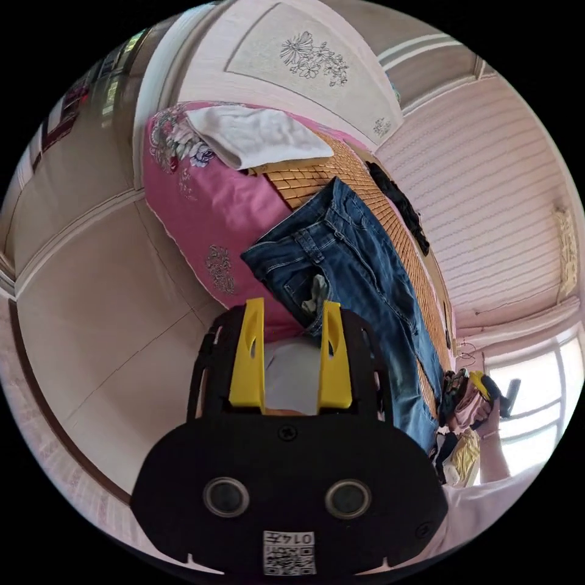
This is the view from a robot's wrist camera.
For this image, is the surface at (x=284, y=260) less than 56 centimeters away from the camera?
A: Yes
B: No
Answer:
A: Yes
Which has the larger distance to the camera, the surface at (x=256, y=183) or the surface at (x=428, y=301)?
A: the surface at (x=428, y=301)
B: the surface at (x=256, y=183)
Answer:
A: the surface at (x=428, y=301)
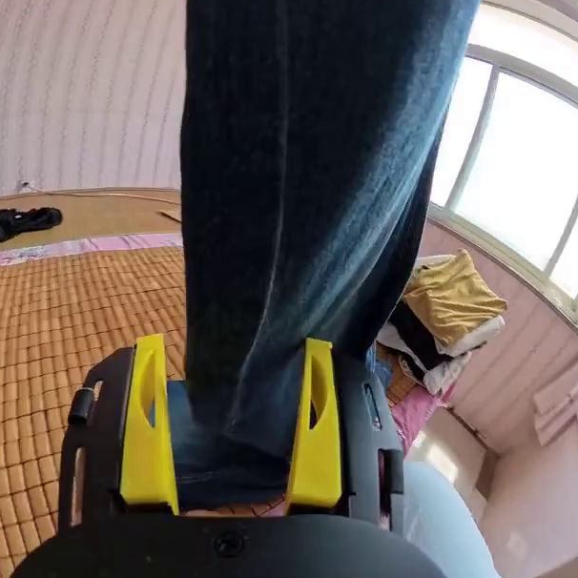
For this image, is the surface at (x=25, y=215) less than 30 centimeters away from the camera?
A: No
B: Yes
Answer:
A: No
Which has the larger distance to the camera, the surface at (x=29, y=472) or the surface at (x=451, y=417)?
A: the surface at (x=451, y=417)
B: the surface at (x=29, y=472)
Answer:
A: the surface at (x=451, y=417)
